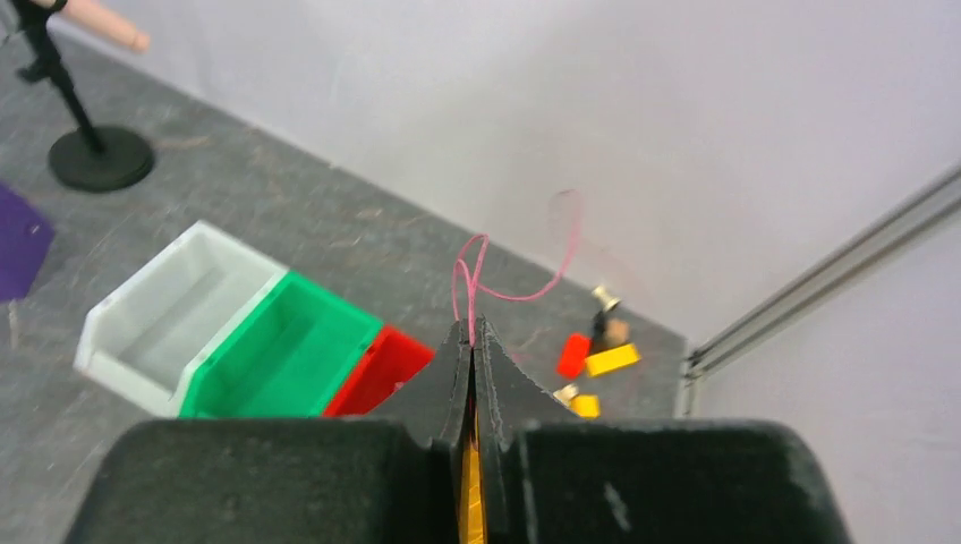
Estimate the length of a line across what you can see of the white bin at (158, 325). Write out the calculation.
Physical span ~ 18.8 cm
Opposite edges: (113, 390), (230, 236)
Span in pixels = sqrt((230 - 113)**2 + (390 - 236)**2) = 193 px
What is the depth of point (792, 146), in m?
0.47
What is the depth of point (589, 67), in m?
0.49
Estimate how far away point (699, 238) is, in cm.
58.8
